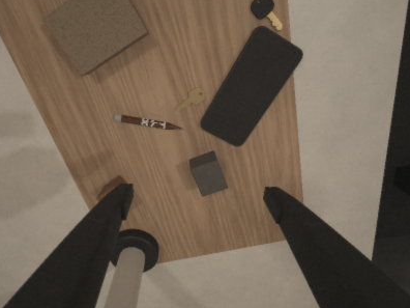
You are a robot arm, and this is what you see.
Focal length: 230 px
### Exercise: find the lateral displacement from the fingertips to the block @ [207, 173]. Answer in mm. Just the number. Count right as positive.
28

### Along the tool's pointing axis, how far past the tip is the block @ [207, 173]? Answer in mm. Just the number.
179

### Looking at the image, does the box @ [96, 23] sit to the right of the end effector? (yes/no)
No.

